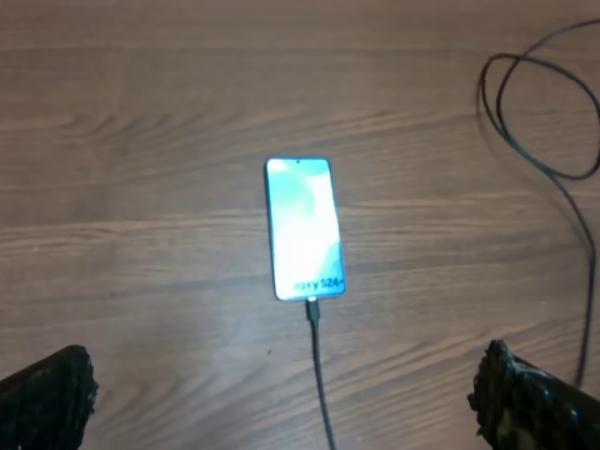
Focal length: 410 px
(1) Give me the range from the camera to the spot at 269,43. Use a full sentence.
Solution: By my estimate, the spot at 269,43 is 51.2 cm from the camera.
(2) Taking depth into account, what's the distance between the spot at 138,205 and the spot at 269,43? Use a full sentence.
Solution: The spot at 138,205 and the spot at 269,43 sit about 26.4 cm from each other.
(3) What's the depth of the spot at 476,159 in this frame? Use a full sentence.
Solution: The spot at 476,159 is at a depth of 52.9 cm.
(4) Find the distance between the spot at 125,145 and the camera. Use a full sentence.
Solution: The estimated depth of the spot at 125,145 from the camera is 43.3 cm.
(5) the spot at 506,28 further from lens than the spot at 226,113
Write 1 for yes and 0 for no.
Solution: 1
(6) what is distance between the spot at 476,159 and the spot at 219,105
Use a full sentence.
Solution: The distance from the spot at 476,159 to the spot at 219,105 is 33.2 cm.
